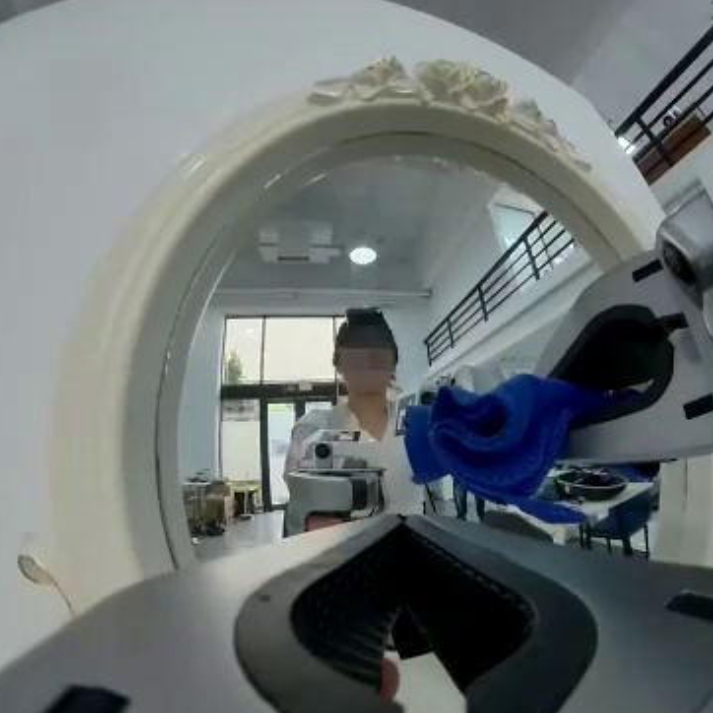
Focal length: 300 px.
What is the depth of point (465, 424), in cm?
13.0
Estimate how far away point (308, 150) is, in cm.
19.8
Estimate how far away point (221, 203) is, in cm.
15.6
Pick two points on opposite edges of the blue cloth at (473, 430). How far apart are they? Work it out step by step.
Physical size ≈ 7.6 cm
Edge pixels: (409, 414), (561, 453)
Apparent size = sqrt((561 - 409)^2 + (453 - 414)^2) = 157 px
